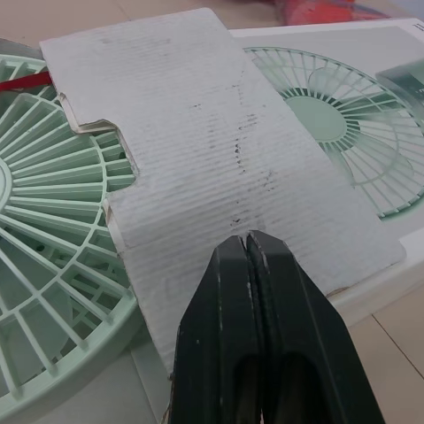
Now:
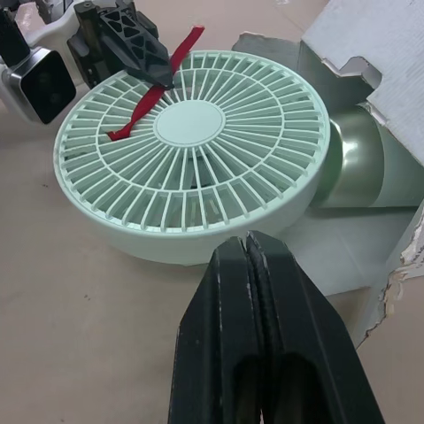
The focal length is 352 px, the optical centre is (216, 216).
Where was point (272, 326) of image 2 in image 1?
on the gripper
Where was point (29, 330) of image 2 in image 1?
out of view
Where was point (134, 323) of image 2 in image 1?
out of view
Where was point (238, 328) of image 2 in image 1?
on the gripper
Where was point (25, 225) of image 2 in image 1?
out of view
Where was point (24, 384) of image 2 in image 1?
out of view
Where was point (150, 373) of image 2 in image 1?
out of view
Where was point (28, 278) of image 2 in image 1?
out of view
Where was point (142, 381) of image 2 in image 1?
out of view
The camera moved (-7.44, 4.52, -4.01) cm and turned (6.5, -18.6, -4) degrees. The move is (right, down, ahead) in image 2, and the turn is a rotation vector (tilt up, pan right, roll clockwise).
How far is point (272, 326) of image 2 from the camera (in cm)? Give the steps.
In image 1: it moves with the camera, so can't triangulate
Depth ≈ 6.2 cm
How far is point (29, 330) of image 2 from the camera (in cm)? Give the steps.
In image 1: out of view, so can't triangulate
Depth ≈ 17.9 cm
